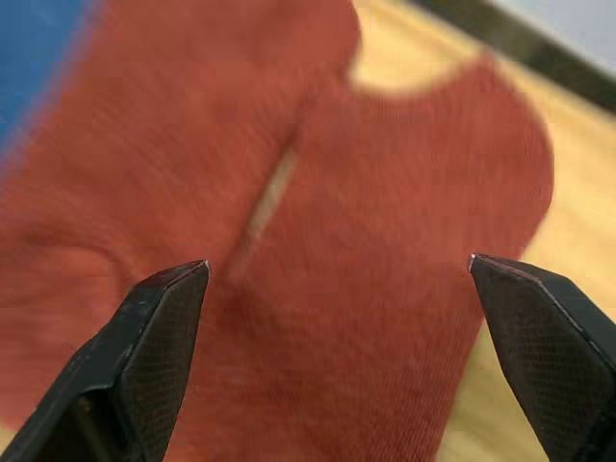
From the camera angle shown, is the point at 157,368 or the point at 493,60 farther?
the point at 493,60

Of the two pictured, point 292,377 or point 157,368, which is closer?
point 157,368

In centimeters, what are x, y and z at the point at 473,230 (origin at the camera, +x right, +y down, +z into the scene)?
(5.2, 0.1, 11.8)

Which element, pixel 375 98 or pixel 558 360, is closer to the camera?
pixel 558 360

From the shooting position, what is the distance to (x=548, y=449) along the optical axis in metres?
0.070

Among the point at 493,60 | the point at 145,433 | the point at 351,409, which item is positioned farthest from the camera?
the point at 493,60

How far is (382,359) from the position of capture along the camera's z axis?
0.103 meters

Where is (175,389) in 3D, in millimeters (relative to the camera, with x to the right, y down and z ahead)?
(-27, 33, 77)

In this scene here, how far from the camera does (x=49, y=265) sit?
0.110 meters

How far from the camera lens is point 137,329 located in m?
0.064

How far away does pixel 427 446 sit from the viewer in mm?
98

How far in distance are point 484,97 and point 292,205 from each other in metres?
0.080

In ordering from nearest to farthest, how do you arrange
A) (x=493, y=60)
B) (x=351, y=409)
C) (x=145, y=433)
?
(x=145, y=433), (x=351, y=409), (x=493, y=60)

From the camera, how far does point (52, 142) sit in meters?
0.124

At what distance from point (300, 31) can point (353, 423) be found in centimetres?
13.1

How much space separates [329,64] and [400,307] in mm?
89

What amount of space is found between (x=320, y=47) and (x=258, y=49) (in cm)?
2.3

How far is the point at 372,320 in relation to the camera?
0.107 meters

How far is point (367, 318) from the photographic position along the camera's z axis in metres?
0.107

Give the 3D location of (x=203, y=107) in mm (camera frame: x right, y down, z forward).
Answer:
(-36, -42, 128)

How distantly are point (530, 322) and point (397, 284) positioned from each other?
0.129ft

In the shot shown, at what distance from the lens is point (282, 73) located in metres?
0.134
